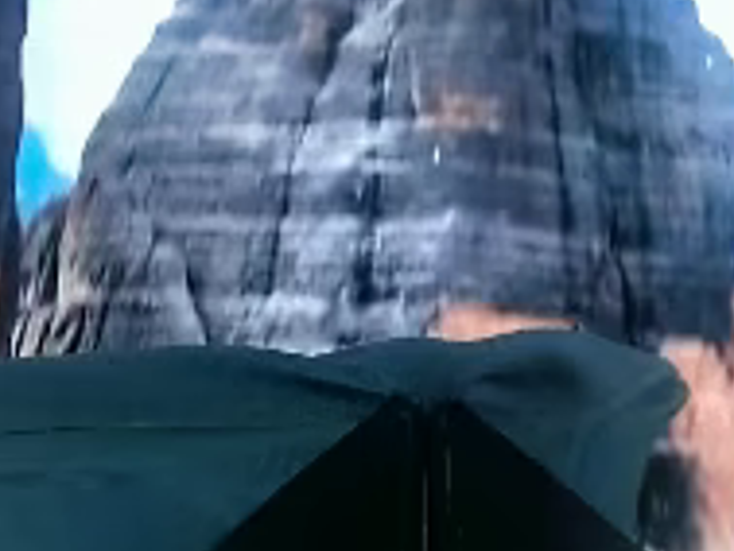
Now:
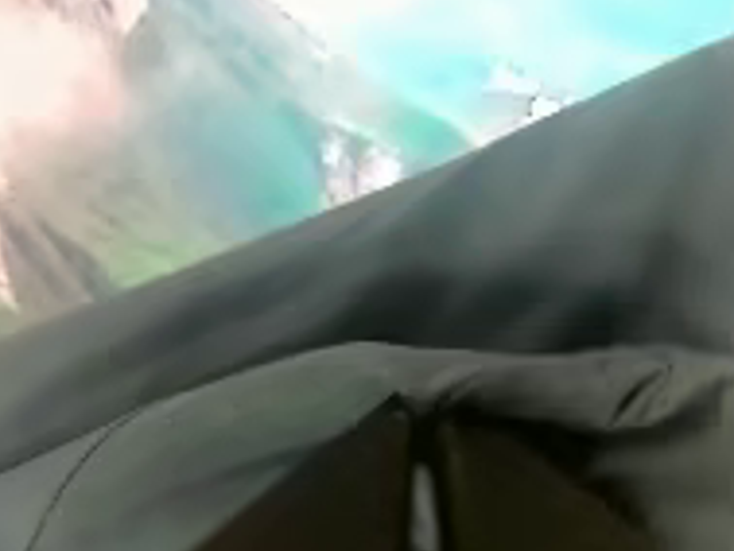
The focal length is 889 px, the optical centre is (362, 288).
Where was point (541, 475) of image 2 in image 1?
on the gripper
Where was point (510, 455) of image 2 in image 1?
on the gripper
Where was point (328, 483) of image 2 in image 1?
on the gripper
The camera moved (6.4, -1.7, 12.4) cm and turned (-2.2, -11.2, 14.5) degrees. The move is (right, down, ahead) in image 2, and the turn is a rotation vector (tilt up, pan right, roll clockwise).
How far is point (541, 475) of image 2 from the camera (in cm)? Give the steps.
Same point in image 1: it moves with the camera, so can't triangulate
Estimated depth: about 12.3 cm
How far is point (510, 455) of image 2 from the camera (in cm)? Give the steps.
Same point in image 1: it moves with the camera, so can't triangulate
Estimated depth: about 13.1 cm
